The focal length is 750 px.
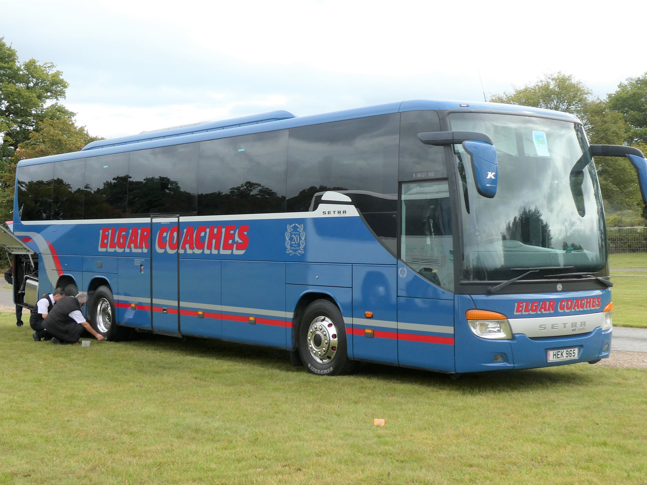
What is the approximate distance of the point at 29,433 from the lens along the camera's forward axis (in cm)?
704

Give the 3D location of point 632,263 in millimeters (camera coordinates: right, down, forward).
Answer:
(14404, 984, 35036)

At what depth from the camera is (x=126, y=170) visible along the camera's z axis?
1447cm

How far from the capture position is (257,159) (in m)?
11.6

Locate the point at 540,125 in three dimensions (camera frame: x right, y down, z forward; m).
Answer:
(2.76, -1.48, 9.53)

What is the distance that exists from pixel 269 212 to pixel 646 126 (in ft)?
219

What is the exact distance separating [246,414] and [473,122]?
14.5 feet

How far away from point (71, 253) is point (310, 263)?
7.32m

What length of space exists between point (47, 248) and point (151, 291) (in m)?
4.14

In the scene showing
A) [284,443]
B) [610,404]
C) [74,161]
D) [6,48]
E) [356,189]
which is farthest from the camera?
[6,48]

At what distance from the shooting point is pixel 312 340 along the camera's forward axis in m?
10.7

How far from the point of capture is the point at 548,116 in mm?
9635

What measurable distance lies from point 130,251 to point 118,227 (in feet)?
2.04

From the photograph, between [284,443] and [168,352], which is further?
[168,352]

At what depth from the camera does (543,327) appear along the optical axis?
8.99 metres

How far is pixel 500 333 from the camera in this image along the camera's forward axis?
28.8 ft

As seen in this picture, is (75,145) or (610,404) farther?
(75,145)

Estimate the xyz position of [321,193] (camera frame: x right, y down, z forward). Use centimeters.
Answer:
(-3, -69, 1049)

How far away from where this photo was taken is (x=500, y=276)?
28.9 ft

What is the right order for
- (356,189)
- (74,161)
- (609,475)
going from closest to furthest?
(609,475), (356,189), (74,161)

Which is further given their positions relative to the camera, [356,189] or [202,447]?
[356,189]

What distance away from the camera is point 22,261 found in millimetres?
17578

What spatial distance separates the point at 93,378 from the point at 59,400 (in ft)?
5.50
